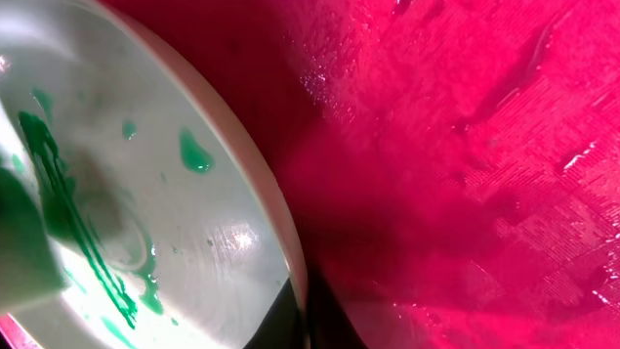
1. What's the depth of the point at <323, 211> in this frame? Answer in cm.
It's about 8.8 centimeters away.
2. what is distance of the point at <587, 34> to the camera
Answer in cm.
It's about 5.4 centimeters away.
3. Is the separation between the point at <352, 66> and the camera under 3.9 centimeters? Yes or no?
no
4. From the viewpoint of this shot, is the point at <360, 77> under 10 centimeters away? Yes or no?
yes
